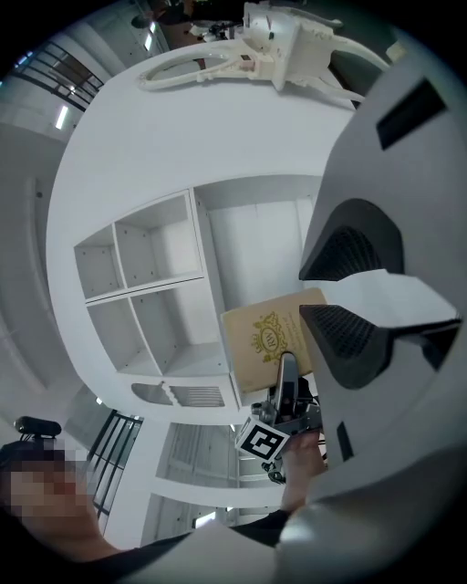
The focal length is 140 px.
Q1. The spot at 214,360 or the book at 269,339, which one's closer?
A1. book at 269,339

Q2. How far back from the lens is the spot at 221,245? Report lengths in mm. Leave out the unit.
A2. 656

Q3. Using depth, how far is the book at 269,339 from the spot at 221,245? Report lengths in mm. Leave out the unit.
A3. 535

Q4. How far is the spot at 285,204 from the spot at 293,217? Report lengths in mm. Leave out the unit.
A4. 75

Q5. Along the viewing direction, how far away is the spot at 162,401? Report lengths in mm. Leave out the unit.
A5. 597

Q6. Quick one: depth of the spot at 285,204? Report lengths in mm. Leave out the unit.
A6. 589

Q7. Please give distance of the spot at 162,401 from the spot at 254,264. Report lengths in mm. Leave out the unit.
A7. 897

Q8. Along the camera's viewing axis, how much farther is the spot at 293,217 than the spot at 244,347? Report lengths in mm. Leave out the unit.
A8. 364

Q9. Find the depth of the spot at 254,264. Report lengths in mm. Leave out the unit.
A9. 678

